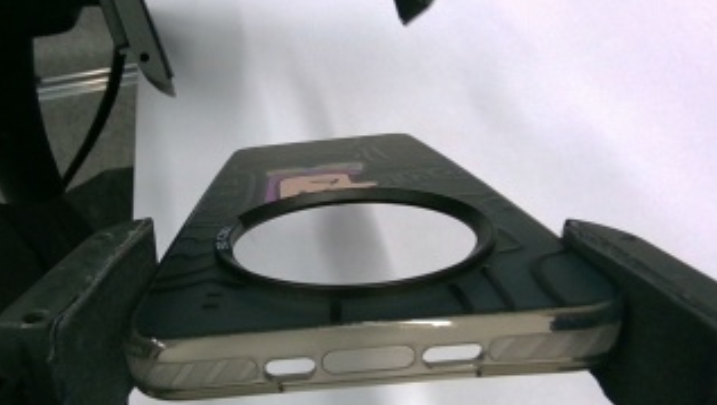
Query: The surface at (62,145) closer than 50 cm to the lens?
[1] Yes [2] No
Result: 2
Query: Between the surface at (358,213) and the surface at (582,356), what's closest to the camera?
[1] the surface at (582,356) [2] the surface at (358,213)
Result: 1
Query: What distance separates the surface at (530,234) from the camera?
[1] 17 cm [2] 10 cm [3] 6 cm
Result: 2
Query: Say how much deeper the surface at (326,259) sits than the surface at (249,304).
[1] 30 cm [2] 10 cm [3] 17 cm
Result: 3
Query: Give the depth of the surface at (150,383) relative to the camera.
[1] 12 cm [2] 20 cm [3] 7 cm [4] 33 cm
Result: 3
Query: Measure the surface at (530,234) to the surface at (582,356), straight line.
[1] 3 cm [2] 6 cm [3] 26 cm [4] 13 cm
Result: 1
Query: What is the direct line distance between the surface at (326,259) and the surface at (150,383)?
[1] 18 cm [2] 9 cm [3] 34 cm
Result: 1
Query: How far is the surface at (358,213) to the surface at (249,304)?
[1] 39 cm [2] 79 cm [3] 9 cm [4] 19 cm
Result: 4
